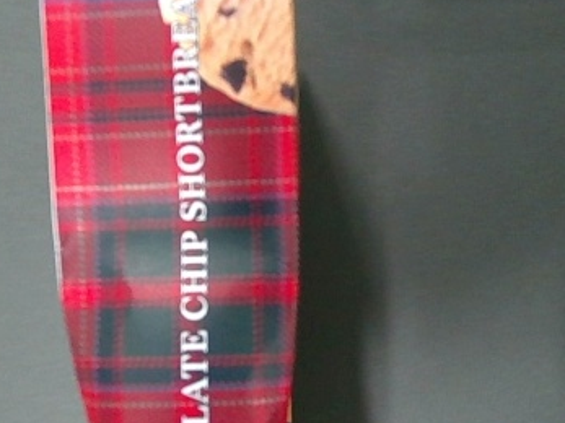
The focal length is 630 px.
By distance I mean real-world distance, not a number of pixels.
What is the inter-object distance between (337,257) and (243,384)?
92mm

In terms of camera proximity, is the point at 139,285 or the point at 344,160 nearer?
the point at 139,285

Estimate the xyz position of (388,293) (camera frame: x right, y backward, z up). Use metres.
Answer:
(0.031, -0.186, -0.024)

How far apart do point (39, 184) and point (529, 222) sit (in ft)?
0.475

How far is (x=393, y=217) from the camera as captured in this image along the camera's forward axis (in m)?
0.185

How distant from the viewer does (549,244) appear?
0.601 ft

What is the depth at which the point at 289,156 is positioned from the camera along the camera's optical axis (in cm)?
9.8

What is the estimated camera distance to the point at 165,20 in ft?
0.319

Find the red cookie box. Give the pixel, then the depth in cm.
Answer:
(179, 287), 9.8 cm

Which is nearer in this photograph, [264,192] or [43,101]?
[264,192]

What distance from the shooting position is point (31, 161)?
189 millimetres

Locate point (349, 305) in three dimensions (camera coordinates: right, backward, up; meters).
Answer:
(0.020, -0.186, -0.028)

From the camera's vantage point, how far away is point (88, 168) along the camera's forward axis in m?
0.098

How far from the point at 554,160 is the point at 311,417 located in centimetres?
10.3

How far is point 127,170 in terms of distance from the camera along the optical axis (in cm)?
9.8

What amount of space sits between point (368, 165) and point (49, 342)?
11.1 centimetres

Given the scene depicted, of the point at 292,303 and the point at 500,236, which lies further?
the point at 500,236

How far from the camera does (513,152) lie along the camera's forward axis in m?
0.183
